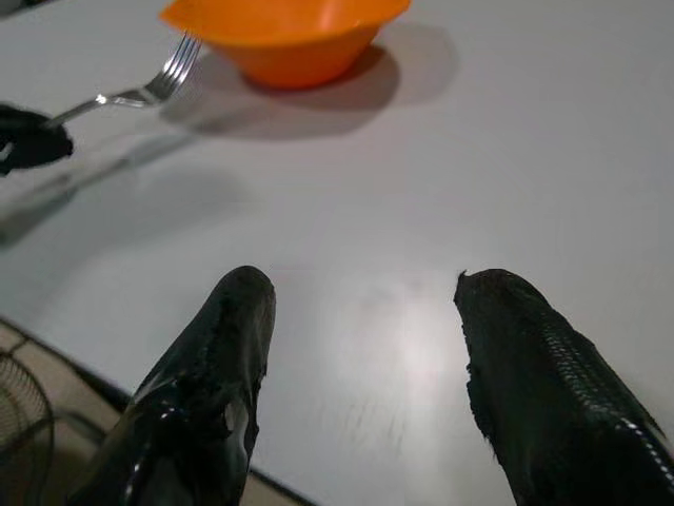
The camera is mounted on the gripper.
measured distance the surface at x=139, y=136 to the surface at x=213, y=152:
2.4 inches
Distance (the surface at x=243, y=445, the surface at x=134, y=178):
9.2 inches
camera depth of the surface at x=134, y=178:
10.3 inches
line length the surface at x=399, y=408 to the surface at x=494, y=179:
5.8 inches
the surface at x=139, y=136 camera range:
11.5 inches
